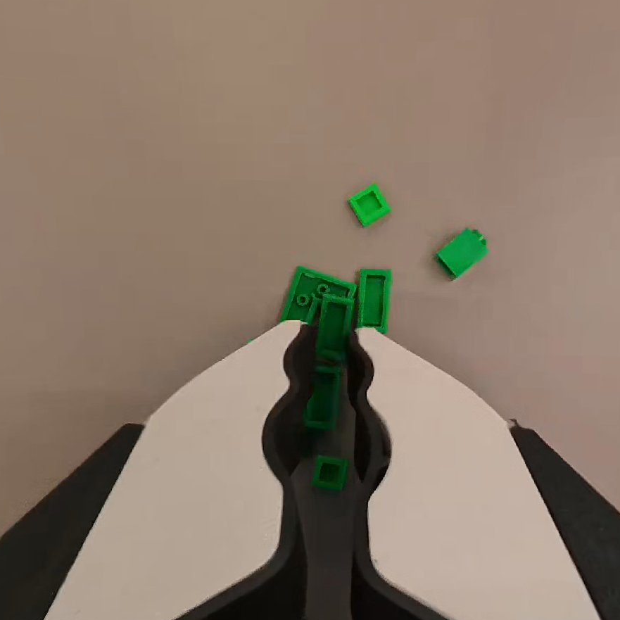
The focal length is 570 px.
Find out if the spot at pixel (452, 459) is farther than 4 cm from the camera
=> Yes
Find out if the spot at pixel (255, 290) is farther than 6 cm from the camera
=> Yes
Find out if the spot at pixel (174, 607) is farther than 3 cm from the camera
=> Yes
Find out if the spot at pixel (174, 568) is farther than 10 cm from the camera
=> No
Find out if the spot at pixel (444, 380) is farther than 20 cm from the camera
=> No
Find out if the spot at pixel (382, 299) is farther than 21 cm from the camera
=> No
